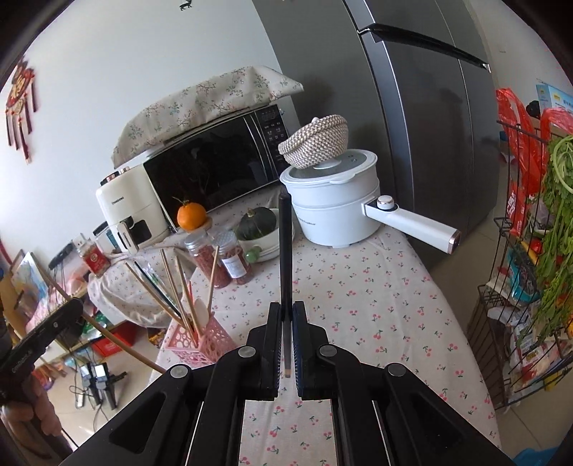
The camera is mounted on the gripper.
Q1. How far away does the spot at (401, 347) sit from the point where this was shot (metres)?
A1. The picture puts the spot at (401, 347) at a depth of 0.281m.

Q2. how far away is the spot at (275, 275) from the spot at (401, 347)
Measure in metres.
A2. As the crow flies, the spot at (401, 347) to the spot at (275, 275) is 0.320m.

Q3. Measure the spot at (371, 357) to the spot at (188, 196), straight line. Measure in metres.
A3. The spot at (371, 357) and the spot at (188, 196) are 0.630m apart.

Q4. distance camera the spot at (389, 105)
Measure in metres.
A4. From the viewpoint of this photo, the spot at (389, 105) is 0.408m away.

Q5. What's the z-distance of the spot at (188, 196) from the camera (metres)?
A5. In this image, the depth of the spot at (188, 196) is roughly 0.612m.

